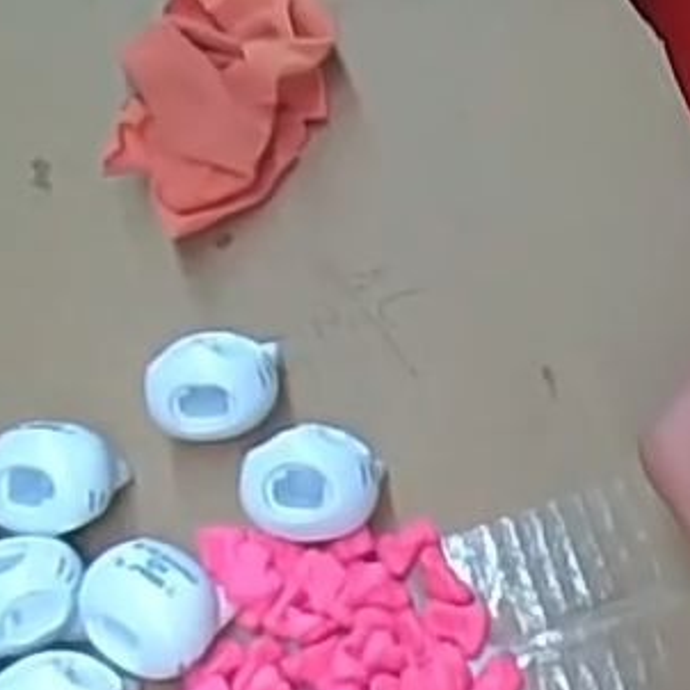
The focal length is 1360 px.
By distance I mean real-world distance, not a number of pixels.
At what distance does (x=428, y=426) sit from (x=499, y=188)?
60 mm

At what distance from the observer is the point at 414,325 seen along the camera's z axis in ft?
0.956

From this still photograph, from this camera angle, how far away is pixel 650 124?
0.303 m

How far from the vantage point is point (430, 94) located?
1.046 feet

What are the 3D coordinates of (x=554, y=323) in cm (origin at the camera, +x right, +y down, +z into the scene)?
(4.4, -0.5, 28.5)

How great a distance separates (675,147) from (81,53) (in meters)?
0.150

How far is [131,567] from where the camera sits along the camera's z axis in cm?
25.9

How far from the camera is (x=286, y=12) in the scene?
316 millimetres

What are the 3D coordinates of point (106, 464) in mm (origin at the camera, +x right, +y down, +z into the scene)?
(-46, 22, 276)

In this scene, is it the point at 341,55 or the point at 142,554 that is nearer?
the point at 142,554

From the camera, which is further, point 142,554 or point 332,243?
point 332,243

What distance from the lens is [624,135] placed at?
0.998 ft

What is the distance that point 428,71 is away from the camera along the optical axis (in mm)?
322

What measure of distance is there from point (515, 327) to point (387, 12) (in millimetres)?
93

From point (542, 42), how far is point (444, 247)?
5.9 cm

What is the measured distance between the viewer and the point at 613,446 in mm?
268

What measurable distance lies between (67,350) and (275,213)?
5.4 cm

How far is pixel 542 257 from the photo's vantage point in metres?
0.295

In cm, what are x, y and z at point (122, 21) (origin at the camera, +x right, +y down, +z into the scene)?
(-5.7, -8.3, 34.9)

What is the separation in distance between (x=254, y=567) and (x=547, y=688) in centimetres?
5.9

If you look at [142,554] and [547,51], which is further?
[547,51]
